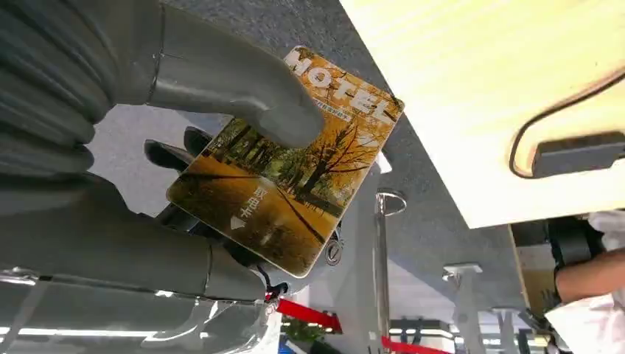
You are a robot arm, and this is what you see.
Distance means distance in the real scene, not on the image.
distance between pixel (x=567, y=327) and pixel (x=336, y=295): 88.1 cm
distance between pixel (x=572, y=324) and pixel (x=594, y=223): 24.8 cm
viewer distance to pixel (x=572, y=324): 74.9 cm
